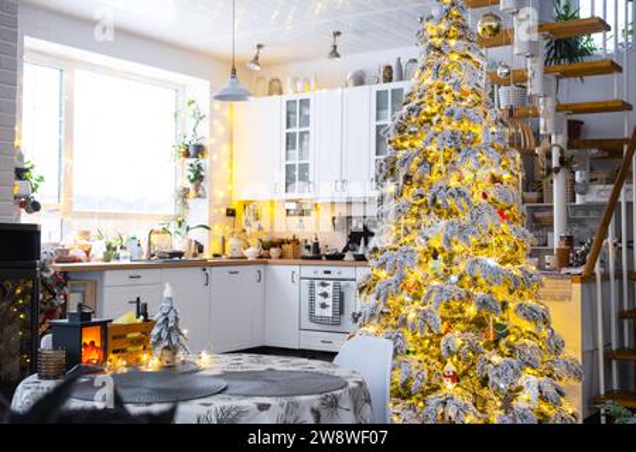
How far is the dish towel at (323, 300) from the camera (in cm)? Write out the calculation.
Edge pixels: (325, 280), (325, 324)
True size ≈ 39.0 cm
Apparent size = 324 - 280 = 44 px
Focal length ≈ 780 px
Distance from the camera = focal length * true size / apparent size = 780 * 39.0 / 44 = 691.4 cm
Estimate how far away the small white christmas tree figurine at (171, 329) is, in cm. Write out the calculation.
Edge pixels: (164, 285), (185, 358)
True size ≈ 23.0 cm
Apparent size = sqrt((185 - 164)^2 + (358 - 285)^2) = 76 px
Distance from the camera = focal length * true size / apparent size = 780 * 23.0 / 76 = 236.1 cm
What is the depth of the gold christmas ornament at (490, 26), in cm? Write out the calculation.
Edge pixels: (489, 12), (489, 37)
True size ≈ 14.5 cm
Apparent size = 37 - 12 = 25 px
Distance from the camera = focal length * true size / apparent size = 780 * 14.5 / 25 = 452.4 cm
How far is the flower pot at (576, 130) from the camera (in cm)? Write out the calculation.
Edge pixels: (575, 119), (575, 139)
True size ≈ 17.0 cm
Apparent size = 139 - 119 = 20 px
Distance from the camera = focal length * true size / apparent size = 780 * 17.0 / 20 = 663.0 cm
